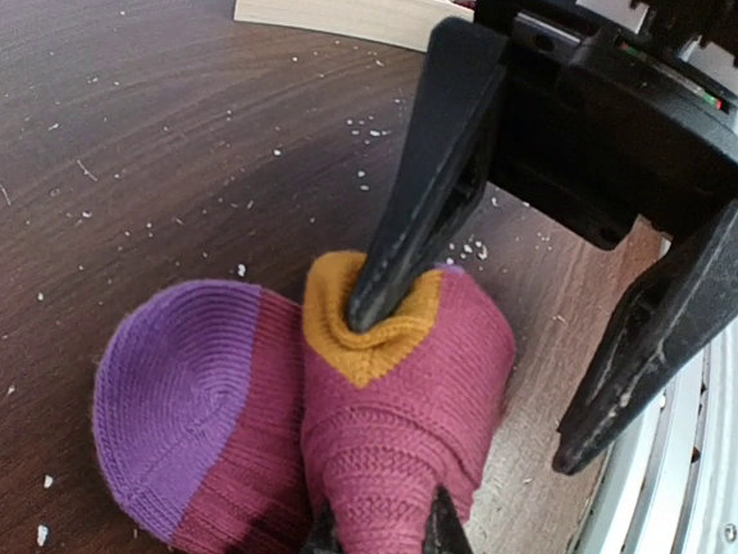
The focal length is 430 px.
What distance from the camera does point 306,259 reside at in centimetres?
16.3

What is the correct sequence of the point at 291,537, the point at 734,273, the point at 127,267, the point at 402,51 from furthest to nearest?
the point at 402,51 → the point at 127,267 → the point at 291,537 → the point at 734,273

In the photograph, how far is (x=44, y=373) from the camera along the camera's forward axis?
0.106 meters

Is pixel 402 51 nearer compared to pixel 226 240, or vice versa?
pixel 226 240

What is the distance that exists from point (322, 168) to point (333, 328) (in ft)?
0.382

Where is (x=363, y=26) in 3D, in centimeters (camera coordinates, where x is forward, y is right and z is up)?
(30.9, -0.6, 20.2)

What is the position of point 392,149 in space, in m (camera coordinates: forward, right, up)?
(0.227, 0.013, 0.069)

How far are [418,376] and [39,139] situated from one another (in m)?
0.202

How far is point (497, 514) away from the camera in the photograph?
4.82 inches

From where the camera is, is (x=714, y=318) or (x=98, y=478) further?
(x=98, y=478)

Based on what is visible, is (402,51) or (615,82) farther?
(402,51)

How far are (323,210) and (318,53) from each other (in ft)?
0.534

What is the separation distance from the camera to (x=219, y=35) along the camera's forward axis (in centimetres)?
25.9

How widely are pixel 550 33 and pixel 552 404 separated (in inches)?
5.23

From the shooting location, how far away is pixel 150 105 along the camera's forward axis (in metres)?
0.194

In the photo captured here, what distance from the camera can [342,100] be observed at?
0.244m

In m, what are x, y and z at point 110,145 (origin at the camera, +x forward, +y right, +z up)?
(0.169, -0.119, 0.061)

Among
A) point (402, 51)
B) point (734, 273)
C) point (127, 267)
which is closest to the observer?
point (734, 273)

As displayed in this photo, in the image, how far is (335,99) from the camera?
242 millimetres

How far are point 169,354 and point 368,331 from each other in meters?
0.048

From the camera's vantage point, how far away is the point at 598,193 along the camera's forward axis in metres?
0.121

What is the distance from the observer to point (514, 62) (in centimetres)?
10.9

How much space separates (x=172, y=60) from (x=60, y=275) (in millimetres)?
164
